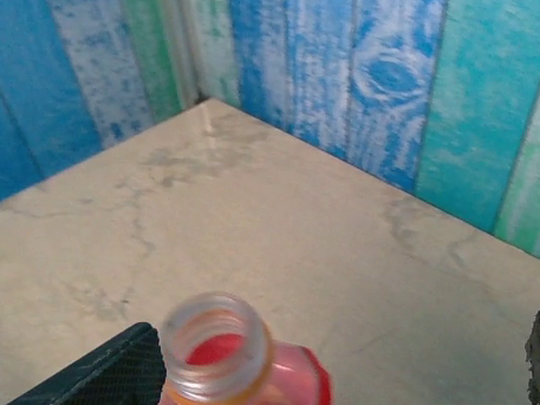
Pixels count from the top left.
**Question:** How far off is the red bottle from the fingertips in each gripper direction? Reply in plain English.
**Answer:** 2.6 centimetres to the left, 3.4 centimetres down and 1.1 centimetres forward in the gripper frame.

